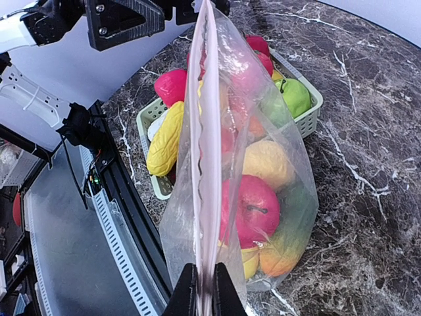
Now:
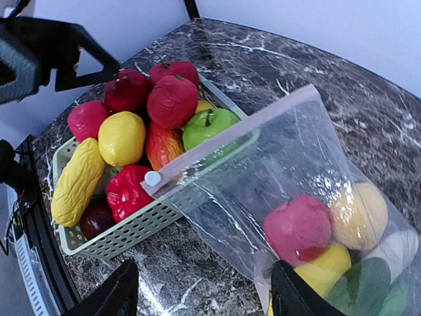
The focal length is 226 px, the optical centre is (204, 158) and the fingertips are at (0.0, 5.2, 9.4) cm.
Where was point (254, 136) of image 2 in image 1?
[318, 102]
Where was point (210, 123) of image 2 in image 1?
[283, 90]
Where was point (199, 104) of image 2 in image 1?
[273, 74]
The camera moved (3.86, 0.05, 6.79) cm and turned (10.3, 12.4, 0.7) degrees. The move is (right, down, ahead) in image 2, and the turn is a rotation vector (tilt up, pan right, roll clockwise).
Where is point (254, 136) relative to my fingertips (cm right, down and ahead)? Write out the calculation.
In image 1: (318, 102)
Lens distortion: too large to triangulate
Depth ~ 25.9 cm
Right of the camera ~ 5.9 cm
Down from the camera ~ -2.6 cm
From the fingertips = (right, down, depth) - fingertips = (5.9, -2.6, 25.9) - (0.0, 5.2, 9.4) = (5.9, -7.8, 16.5) cm
Would the fingertips close on that exact spot? no
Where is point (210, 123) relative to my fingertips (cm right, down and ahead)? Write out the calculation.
In image 1: (283, 90)
Lens distortion: too large to triangulate
Depth ~ 26.8 cm
Right of the camera = (x - centre x) * depth / focal length = (210 - 204) * 26.8 / 226 = 0.7 cm
Down from the camera = (y - centre y) * depth / focal length = (123 - 158) * 26.8 / 226 = -4.2 cm
From the fingertips = (right, down, depth) - fingertips = (0.7, -4.2, 26.8) - (0.0, 5.2, 9.4) = (0.7, -9.4, 17.4) cm
Would the fingertips close on that exact spot? no
